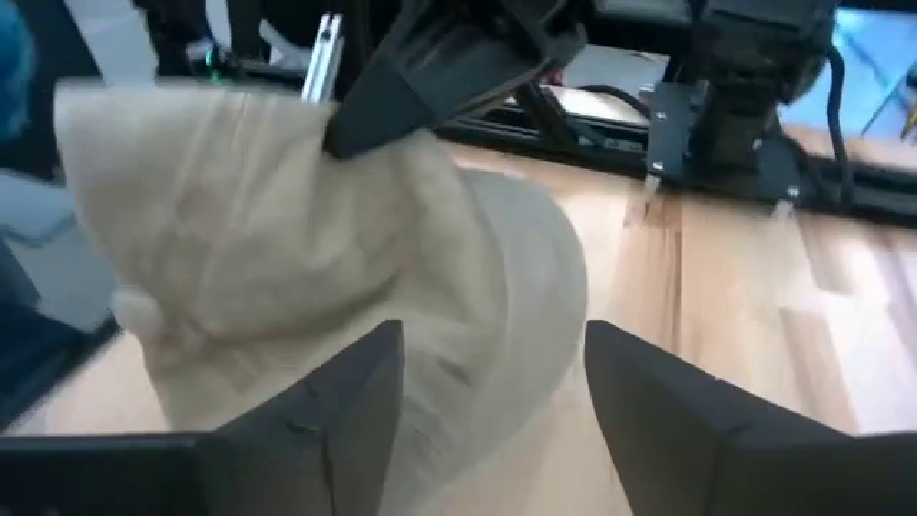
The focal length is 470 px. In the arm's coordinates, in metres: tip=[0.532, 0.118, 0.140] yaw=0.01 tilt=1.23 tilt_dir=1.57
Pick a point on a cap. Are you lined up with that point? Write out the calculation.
Cap: at (287, 245)
Going straight down, the gripper lands: below the picture
Error right in the picture: about -0.066 m
Error up in the picture: about 0.047 m
Picture right, in the arm's axes = (cos(yaw), sin(yaw)) = (cos(0.01), sin(0.01)) = (1.000, 0.010)
Picture up, in the arm's axes = (-sin(yaw), cos(yaw)) = (-0.010, 1.000)
Move = error right * picture right + error up * picture up = -0.066 * (1.000, 0.010) + 0.047 * (-0.010, 1.000) = (-0.066, 0.046) m
New position = tip + move = (0.532, 0.118) + (-0.066, 0.046) = (0.466, 0.164) m
Distance to move = sqrt((-0.066)^2 + 0.046^2) = 0.080 m
Lined up (within 0.02 m)? 0.080 >= 0.02, so no
